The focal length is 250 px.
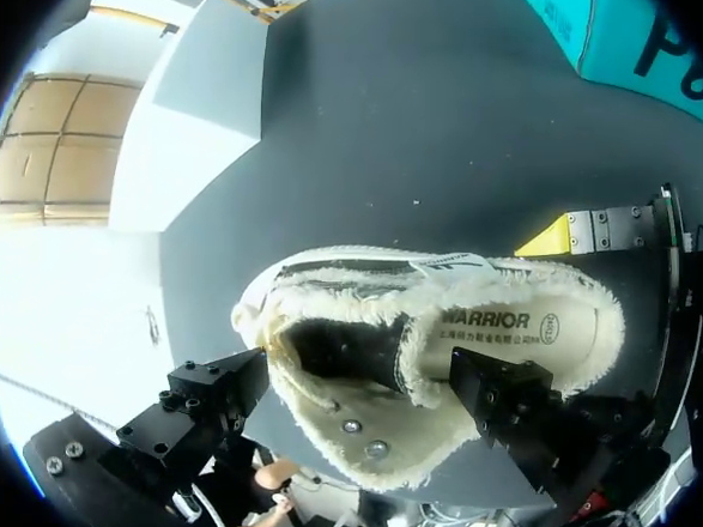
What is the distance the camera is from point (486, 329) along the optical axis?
12.7cm

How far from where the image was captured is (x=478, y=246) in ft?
0.492

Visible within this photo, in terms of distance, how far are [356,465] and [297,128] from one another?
0.901 ft

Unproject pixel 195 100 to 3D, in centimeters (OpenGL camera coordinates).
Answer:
(-15.5, 16.1, -17.6)

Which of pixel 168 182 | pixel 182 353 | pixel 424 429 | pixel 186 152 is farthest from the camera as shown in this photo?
pixel 182 353

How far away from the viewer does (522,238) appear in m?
0.134

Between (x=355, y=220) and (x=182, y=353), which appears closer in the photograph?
(x=355, y=220)

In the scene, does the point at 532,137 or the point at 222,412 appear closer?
the point at 222,412

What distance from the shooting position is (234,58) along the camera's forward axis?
21.9 cm

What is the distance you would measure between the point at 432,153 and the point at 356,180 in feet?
0.212

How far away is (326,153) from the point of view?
0.694 feet

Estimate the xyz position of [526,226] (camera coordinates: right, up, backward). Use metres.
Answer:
(0.111, 0.023, -0.132)

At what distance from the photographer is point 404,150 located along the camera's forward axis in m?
0.174

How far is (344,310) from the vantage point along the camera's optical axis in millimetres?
109

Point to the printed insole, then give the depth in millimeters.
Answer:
(492, 320), 125 millimeters

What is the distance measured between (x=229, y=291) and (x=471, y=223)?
0.279 metres

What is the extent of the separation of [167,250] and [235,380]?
0.505 metres

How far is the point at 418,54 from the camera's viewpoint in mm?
160
